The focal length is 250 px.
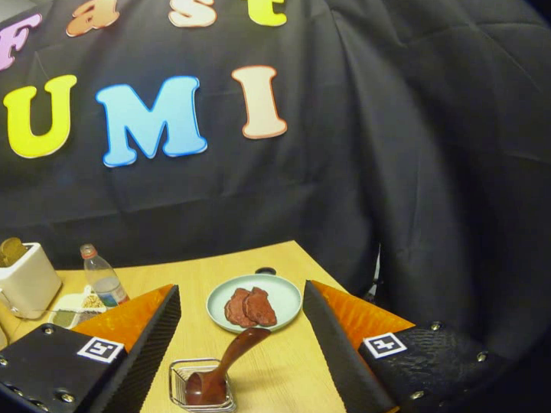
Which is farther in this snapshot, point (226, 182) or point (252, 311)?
point (226, 182)

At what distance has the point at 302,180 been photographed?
2.904 ft

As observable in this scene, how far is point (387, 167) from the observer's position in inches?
27.26

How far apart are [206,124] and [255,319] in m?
0.652

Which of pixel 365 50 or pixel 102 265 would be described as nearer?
pixel 102 265

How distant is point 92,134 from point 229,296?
0.686m

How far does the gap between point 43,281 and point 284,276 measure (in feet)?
2.144

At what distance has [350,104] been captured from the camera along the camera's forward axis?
2.546 feet

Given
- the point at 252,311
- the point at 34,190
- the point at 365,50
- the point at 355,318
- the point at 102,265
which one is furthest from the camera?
the point at 365,50

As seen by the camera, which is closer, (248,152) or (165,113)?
(165,113)

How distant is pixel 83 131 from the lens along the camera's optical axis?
571 millimetres

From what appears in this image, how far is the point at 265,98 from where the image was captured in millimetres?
771

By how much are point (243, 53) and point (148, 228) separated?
0.776 m

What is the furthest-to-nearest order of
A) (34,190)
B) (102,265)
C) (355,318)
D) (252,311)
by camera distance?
(34,190), (252,311), (102,265), (355,318)

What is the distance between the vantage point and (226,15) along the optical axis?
2.094 feet

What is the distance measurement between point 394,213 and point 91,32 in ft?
4.131

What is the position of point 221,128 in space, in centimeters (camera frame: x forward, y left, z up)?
(74.8, 17.2, 28.7)

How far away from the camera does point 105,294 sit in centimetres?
36.0

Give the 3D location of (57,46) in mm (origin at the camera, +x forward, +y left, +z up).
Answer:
(414, 772, 649)

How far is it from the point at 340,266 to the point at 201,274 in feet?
1.612

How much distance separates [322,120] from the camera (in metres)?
0.830

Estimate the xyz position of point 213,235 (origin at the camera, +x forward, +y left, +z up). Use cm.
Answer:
(82.2, 21.2, -11.8)

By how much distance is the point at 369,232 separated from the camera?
0.793 meters
